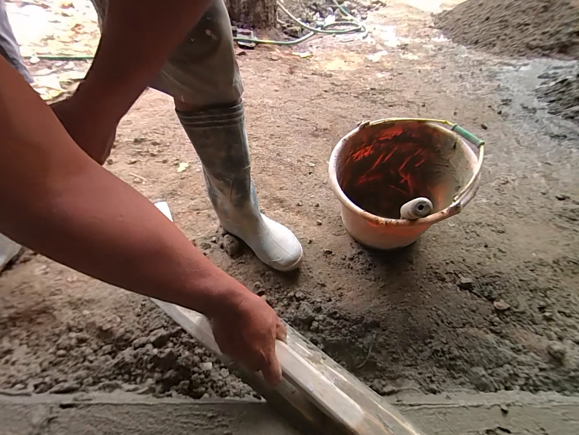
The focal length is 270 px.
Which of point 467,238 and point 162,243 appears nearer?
point 162,243

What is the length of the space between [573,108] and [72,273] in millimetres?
2004

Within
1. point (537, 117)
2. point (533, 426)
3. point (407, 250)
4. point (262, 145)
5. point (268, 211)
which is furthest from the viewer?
point (537, 117)

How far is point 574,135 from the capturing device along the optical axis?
1.131 metres

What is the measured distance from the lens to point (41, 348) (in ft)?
1.715

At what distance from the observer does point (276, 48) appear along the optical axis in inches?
68.59

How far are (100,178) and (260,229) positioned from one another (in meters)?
0.388

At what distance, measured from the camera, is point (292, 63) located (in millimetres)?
1652

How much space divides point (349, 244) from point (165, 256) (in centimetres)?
50.6

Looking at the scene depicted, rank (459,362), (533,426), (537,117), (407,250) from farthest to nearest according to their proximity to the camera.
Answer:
1. (537,117)
2. (407,250)
3. (459,362)
4. (533,426)

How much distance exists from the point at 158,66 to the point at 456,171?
1.981 feet

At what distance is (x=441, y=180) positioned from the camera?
641 mm

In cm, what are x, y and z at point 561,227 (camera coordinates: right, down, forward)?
(74.2, 2.8, 72.3)

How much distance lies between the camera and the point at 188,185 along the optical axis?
81.6 centimetres

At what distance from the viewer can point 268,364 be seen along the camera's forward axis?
0.357 metres

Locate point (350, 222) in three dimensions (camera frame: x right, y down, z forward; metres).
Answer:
(0.140, 0.011, 0.613)

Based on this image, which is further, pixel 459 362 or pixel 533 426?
pixel 459 362

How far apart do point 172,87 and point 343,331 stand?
1.819ft

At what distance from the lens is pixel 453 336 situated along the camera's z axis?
539mm

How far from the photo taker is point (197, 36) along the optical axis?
379 mm

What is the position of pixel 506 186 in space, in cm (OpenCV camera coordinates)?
(71.5, -10.4, 87.4)

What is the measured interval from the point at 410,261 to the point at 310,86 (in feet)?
3.667
